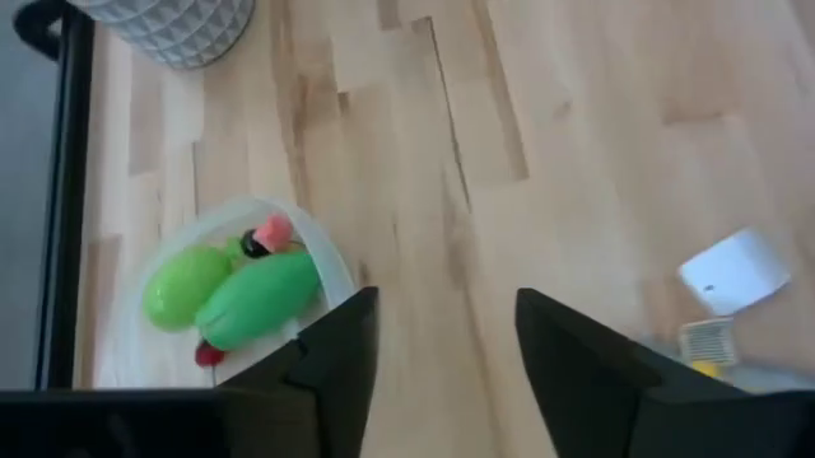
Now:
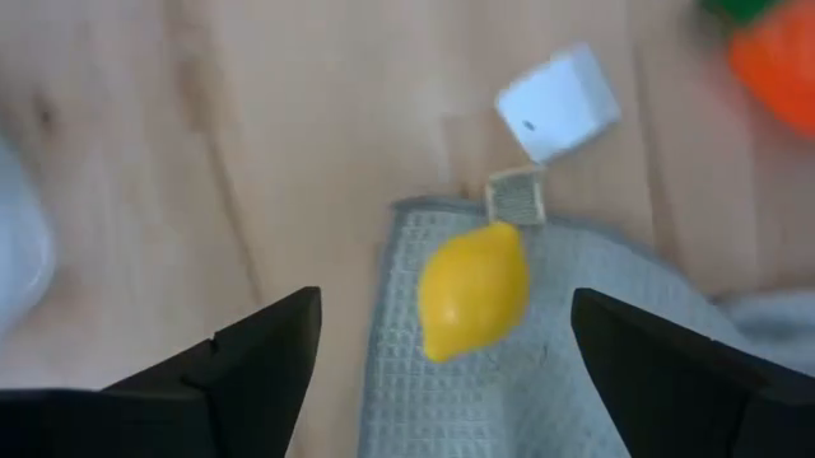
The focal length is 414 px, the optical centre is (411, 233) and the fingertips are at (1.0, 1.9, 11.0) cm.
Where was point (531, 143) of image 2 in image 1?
[714, 301]
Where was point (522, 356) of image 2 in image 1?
out of view
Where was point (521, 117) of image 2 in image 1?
[704, 283]
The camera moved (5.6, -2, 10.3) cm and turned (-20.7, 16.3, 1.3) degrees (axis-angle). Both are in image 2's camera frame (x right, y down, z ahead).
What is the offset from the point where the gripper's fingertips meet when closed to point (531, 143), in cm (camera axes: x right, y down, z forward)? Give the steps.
In image 1: (714, 301)
Lens distortion: small, but the shift is too small to rely on once the turn is undone
Depth by eye ~ 21.5 cm
Right of the camera = (x - centre x) * depth / focal length = (531 - 411) * 21.5 / 414 = 6.2 cm
Down from the camera = (y - centre y) * depth / focal length = (143 - 233) * 21.5 / 414 = -4.7 cm
Offset = (right, down, depth) - fingertips = (6.2, -4.7, 21.5) - (1.0, 1.9, 11.0) = (5.2, -6.6, 10.5) cm
Between the fingers? no
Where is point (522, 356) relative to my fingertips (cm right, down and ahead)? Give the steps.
In image 1: out of view, so can't triangulate
Depth by eye ~ 20.9 cm
Right of the camera = (x - centre x) * depth / focal length = (522 - 411) * 20.9 / 414 = 5.6 cm
Down from the camera = (y - centre y) * depth / focal length = (356 - 233) * 20.9 / 414 = 6.2 cm
Offset = (right, down, depth) - fingertips = (5.6, 6.2, 20.9) - (1.0, 1.9, 11.0) = (4.6, 4.3, 9.9) cm
Between the fingers? no
